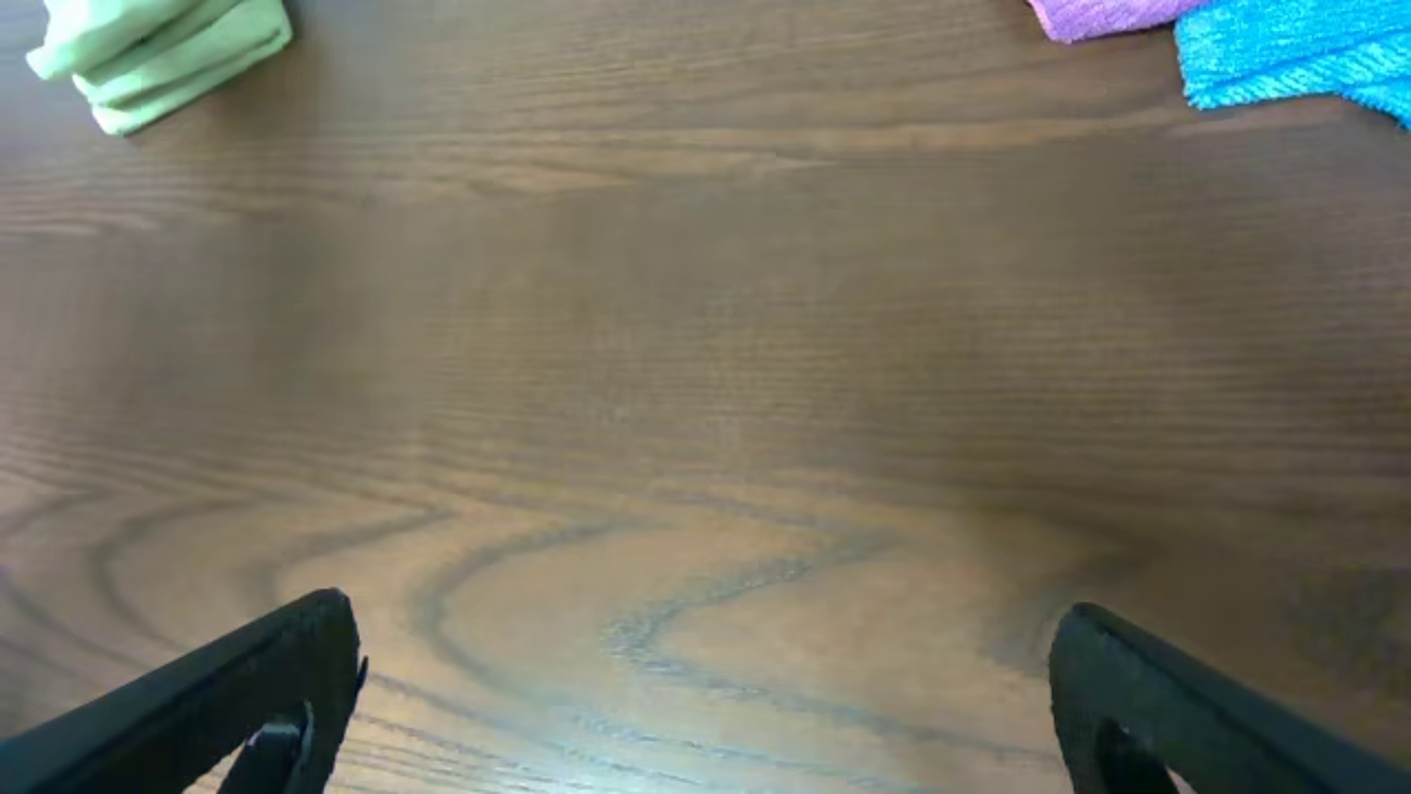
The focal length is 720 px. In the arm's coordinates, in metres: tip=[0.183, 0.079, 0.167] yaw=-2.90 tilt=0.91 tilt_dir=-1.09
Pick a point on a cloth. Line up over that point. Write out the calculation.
Cloth: at (1290, 47)
Going straight down, the gripper lands at: (851, 706)
Offset right in the image: about 0.192 m
Offset up in the image: about 0.232 m
Image right, in the arm's axes = (cos(yaw), sin(yaw)) = (cos(-2.90), sin(-2.90)) = (-0.971, -0.239)
Image up, in the arm's axes = (-sin(yaw), cos(yaw)) = (0.239, -0.971)
Move = offset right * image right + offset up * image up = 0.192 * (-0.971, -0.239) + 0.232 * (0.239, -0.971) = (-0.131, -0.271) m
Target = tip + move = (0.183, 0.079) + (-0.131, -0.271) = (0.052, -0.192) m
Distance to move = sqrt((-0.131)^2 + (-0.271)^2) = 0.301 m
Lined up before moving (within 0.02 m)? 0.301 >= 0.02, so no
